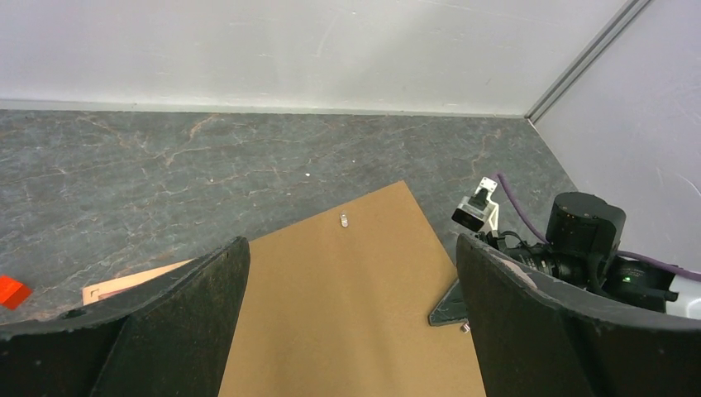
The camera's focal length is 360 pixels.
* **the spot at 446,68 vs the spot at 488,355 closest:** the spot at 488,355
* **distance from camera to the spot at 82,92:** 0.571 meters
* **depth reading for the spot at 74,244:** 0.455 meters
